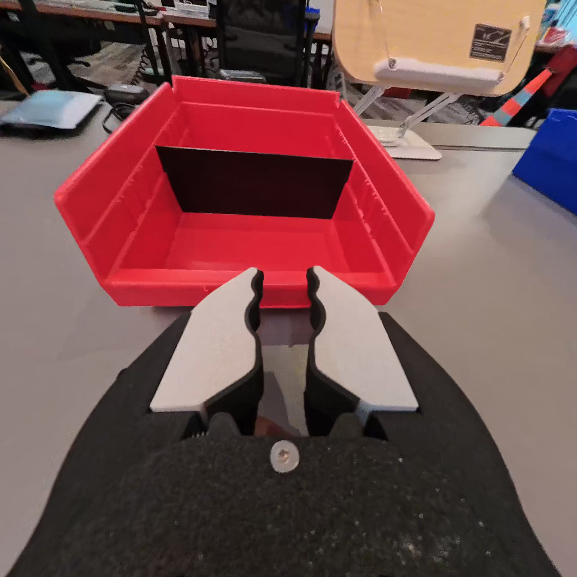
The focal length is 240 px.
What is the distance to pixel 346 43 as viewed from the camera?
32.4 cm

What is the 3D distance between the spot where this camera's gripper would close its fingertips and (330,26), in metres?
2.483

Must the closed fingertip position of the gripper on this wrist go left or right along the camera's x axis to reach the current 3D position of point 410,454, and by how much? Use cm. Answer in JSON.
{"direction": "right", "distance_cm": 2.6}

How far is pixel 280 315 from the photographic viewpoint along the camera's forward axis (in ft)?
0.698

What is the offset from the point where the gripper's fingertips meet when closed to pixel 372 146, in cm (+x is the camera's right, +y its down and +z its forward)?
(7.8, -11.9, 7.8)

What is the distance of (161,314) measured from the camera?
20.2cm

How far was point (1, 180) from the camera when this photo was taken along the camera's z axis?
297 mm

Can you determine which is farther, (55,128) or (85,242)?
(55,128)

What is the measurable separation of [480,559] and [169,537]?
0.161 ft

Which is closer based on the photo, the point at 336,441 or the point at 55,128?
the point at 336,441

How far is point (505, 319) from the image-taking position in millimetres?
233

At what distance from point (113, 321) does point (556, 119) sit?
0.701 m

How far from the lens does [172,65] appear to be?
1968 millimetres

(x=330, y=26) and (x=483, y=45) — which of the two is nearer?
(x=483, y=45)

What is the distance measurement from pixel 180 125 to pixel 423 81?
0.353 meters

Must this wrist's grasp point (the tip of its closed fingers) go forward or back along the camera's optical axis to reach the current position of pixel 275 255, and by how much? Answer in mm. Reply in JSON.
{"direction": "forward", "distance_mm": 110}

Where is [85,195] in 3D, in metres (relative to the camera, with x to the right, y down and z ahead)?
(-0.117, -0.053, 0.139)

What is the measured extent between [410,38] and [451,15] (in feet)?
0.224

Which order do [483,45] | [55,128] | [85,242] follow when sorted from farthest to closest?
1. [55,128]
2. [483,45]
3. [85,242]

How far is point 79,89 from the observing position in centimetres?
213.6

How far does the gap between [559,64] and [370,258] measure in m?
3.271

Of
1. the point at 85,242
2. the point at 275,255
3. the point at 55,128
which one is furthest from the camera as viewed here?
the point at 55,128

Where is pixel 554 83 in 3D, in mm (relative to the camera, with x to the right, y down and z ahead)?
(2188, -1686, 1993)

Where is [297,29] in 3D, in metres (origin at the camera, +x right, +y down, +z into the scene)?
(0.051, -1.389, 1.299)

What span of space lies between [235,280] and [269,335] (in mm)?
98

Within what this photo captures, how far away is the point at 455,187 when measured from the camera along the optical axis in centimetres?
40.3

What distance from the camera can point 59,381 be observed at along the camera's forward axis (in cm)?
16.3
